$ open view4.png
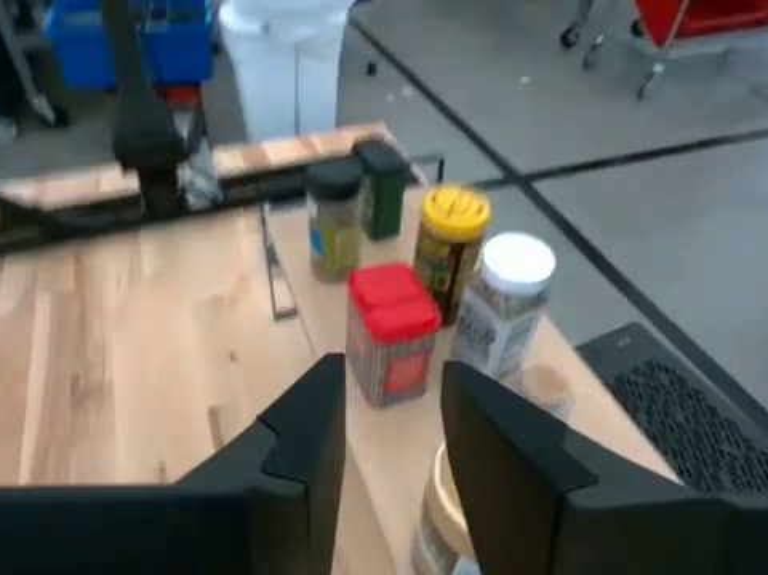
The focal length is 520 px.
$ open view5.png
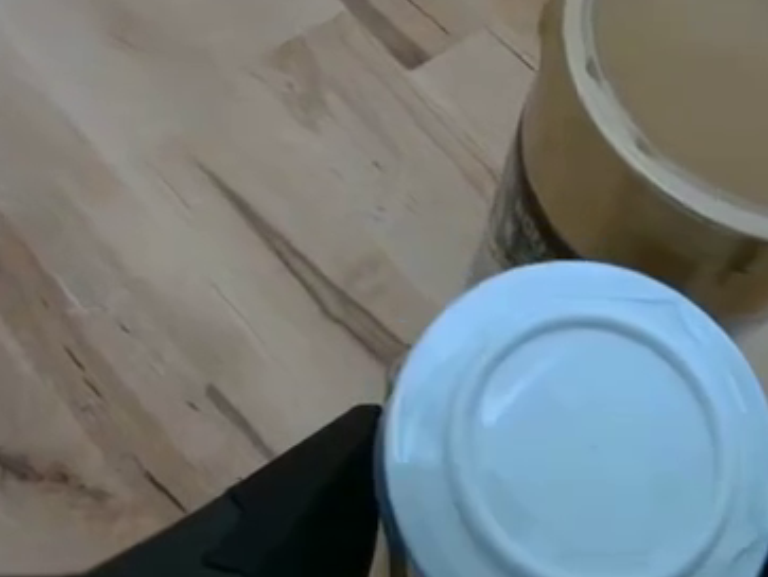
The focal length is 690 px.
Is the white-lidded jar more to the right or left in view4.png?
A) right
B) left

A

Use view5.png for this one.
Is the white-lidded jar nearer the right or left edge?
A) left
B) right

B

